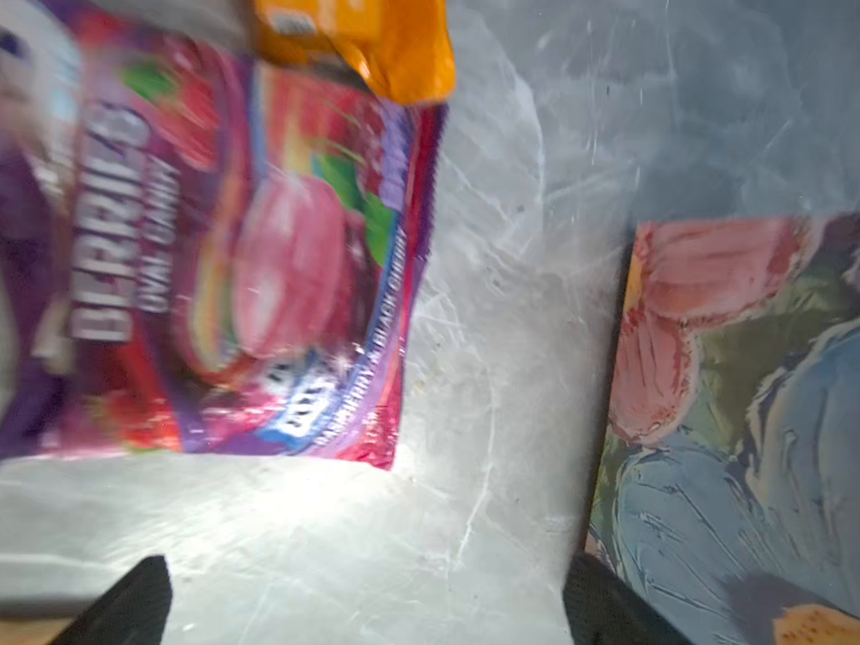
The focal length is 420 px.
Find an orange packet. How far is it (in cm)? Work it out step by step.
Pixel: (369, 16)
Edge pixels: (256, 36), (447, 36)
Apparent span = 447 - 256 = 191 px
Real span ≈ 6.4 cm
Depth = focal length × real span / apparent span = 420 × 6.4 / 191 = 14.1 cm
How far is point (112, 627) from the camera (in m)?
0.073
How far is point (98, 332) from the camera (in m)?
0.109
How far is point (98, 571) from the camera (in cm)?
15.3
